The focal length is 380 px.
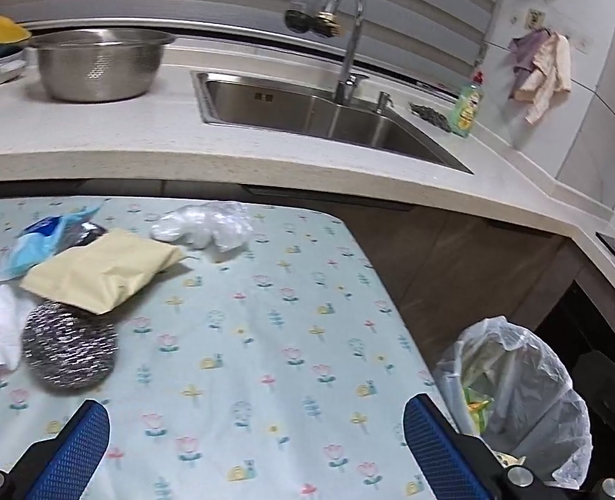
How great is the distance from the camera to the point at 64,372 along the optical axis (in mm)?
214

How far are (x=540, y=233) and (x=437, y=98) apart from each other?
61.8 cm

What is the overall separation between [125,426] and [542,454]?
0.510 m

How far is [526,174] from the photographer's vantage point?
1.019m

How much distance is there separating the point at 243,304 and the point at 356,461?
0.181 meters

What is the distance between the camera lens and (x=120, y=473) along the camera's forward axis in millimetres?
197

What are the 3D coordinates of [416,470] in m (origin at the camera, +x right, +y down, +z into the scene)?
(0.095, 0.175, 0.263)

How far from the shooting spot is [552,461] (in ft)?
1.189

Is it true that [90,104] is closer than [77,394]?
No

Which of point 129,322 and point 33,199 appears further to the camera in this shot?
point 33,199

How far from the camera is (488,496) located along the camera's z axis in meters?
0.063

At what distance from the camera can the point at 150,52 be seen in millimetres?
543

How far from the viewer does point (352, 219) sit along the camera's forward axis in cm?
61.7

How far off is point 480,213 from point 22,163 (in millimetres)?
766

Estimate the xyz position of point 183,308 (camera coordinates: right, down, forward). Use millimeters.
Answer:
(-114, 53, 332)

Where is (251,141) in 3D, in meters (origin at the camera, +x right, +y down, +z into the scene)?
(-0.077, -0.157, 0.526)

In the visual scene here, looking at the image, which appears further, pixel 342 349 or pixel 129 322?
pixel 342 349

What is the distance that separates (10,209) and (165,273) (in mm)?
251

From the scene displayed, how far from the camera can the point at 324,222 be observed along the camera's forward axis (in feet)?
1.752

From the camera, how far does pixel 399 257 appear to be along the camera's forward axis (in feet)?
2.353

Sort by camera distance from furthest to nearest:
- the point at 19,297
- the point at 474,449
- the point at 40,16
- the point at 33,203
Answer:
1. the point at 40,16
2. the point at 33,203
3. the point at 19,297
4. the point at 474,449

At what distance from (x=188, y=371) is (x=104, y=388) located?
70mm

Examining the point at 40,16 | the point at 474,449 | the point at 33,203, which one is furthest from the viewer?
the point at 40,16
